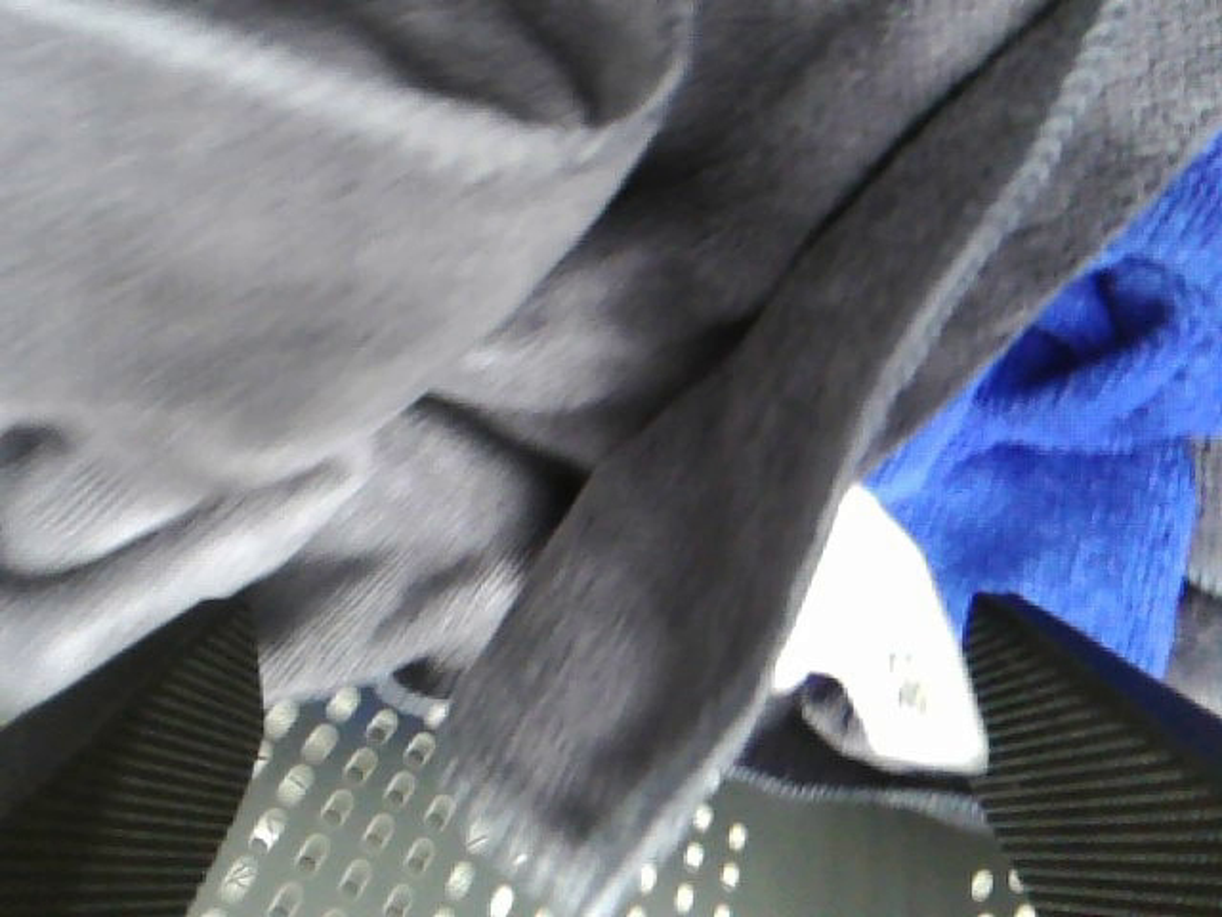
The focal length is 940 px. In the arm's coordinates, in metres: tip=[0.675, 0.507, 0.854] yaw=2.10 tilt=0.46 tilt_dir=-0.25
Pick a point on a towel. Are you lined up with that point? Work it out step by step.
Towel: at (631, 480)
Where the gripper would land: (613, 647)
Error right in the picture ≈ -0.007 m
Error up in the picture ≈ 0.003 m
Picture right, in the arm's axes = (cos(yaw), sin(yaw)) = (cos(2.10), sin(2.10)) = (-0.505, 0.863)
Picture up, in the arm's axes = (-sin(yaw), cos(yaw)) = (-0.863, -0.505)
Move = error right × picture right + error up × picture up = -0.007 × (-0.505, 0.863) + 0.003 × (-0.863, -0.505) = (0.001, -0.008) m
Goal = tip + move = (0.675, 0.507) + (0.001, -0.008) = (0.676, 0.499) m
Distance to move = √(0.001² + (-0.008)²) = 0.008 m
Lined up (within 0.02 m)? 0.008 < 0.02, so yes
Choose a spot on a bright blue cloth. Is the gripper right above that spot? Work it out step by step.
Bright blue cloth: at (1070, 461)
Where the gripper would land: (613, 647)
Error right in the picture ≈ 0.057 m
Error up in the picture ≈ 0.004 m
Picture right, in the arm's axes = (cos(yaw), sin(yaw)) = (cos(2.10), sin(2.10)) = (-0.505, 0.863)
Picture up, in the arm's axes = (-sin(yaw), cos(yaw)) = (-0.863, -0.505)
Move = error right × picture right + error up × picture up = 0.057 × (-0.505, 0.863) + 0.004 × (-0.863, -0.505) = (-0.032, 0.047) m
Goal = tip + move = (0.675, 0.507) + (-0.032, 0.047) = (0.643, 0.554) m
Distance to move = √((-0.032)² + 0.047²) = 0.057 m
Lined up (within 0.02 m)? 0.057 ≥ 0.02, so no
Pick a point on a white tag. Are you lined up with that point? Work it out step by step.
White tag: at (869, 633)
Where the gripper would land: (613, 647)
Error right in the picture ≈ 0.030 m
Error up in the picture ≈ 0.010 m
Picture right, in the arm's axes = (cos(yaw), sin(yaw)) = (cos(2.10), sin(2.10)) = (-0.505, 0.863)
Picture up, in the arm's axes = (-sin(yaw), cos(yaw)) = (-0.863, -0.505)
Move = error right × picture right + error up × picture up = 0.030 × (-0.505, 0.863) + 0.010 × (-0.863, -0.505) = (-0.024, 0.021) m
Goal = tip + move = (0.675, 0.507) + (-0.024, 0.021) = (0.651, 0.528) m
Distance to move = √((-0.024)² + 0.021²) = 0.032 m
Lined up (within 0.02 m)? 0.032 ≥ 0.02, so no
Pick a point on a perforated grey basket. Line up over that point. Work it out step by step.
Perforated grey basket: at (365, 841)
Where the gripper would land: (613, 647)
Error right in the picture ≈ -0.053 m
Error up in the picture ≈ -0.096 m
Picture right, in the arm's axes = (cos(yaw), sin(yaw)) = (cos(2.10), sin(2.10)) = (-0.505, 0.863)
Picture up, in the arm's axes = (-sin(yaw), cos(yaw)) = (-0.863, -0.505)
Move = error right × picture right + error up × picture up = -0.053 × (-0.505, 0.863) + (-0.096) × (-0.863, -0.505) = (0.110, 0.003) m
Goal = tip + move = (0.675, 0.507) + (0.110, 0.003) = (0.785, 0.510) m
Distance to move = √(0.110² + 0.003²) = 0.110 m
Lined up before the move (within 0.02 m)? 0.110 ≥ 0.02, so no
